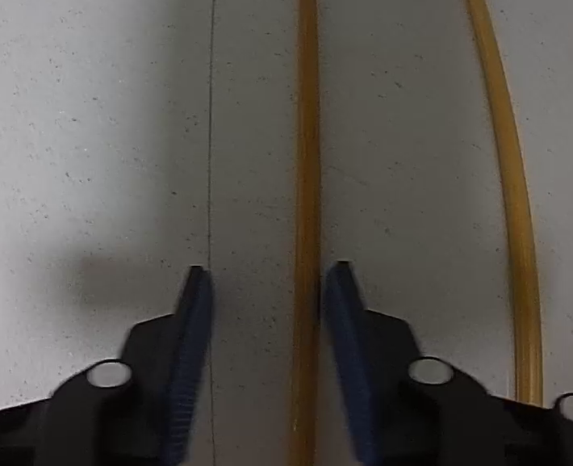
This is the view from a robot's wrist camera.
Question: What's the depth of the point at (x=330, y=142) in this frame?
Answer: Estimated at 4.9 inches.

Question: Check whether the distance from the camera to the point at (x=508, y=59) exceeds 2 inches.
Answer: Yes.

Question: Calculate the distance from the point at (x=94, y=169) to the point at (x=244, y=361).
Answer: It comes to 2.4 inches.

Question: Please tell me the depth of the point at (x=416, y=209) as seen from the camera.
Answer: Its depth is about 4.9 inches.

